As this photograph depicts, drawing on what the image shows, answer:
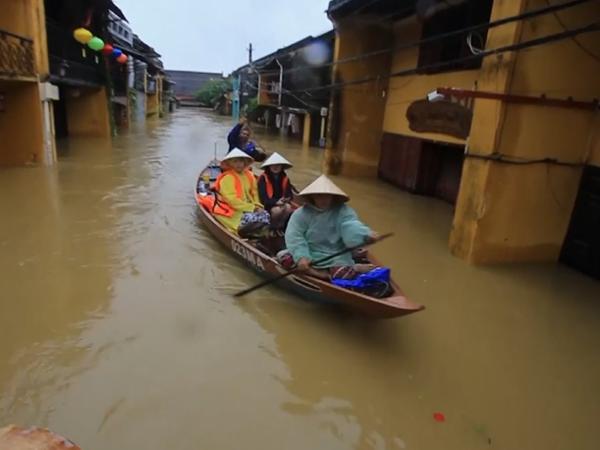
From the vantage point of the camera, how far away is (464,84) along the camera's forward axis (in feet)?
27.9

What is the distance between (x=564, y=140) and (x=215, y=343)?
16.6 feet

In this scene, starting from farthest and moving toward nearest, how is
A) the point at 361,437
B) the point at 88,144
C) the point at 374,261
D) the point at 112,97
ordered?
the point at 112,97 → the point at 88,144 → the point at 374,261 → the point at 361,437

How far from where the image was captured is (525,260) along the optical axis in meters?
6.19

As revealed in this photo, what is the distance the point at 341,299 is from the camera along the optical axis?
3.96 meters

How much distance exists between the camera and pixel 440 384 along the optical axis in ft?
11.7

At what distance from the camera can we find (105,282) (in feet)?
16.2

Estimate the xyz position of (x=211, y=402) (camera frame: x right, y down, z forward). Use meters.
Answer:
(-0.66, 1.31, 3.20)

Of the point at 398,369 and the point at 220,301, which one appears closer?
the point at 398,369

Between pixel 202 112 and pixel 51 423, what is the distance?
4558 cm

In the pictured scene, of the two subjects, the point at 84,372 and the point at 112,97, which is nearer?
the point at 84,372

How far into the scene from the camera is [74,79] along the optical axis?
1325 cm

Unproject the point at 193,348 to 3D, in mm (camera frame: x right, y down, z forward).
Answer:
(-946, 1096, 3843)

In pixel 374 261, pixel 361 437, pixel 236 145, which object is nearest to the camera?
pixel 361 437

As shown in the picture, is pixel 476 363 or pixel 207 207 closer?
pixel 476 363

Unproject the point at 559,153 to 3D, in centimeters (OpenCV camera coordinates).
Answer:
(339, -93, 578)

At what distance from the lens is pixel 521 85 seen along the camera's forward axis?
17.6 feet

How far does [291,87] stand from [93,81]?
8.43 m

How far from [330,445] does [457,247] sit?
4.08 m

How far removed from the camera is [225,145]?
59.3 feet

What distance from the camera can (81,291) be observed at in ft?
15.3

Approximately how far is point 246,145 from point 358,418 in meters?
6.71

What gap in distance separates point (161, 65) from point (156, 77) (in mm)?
3942
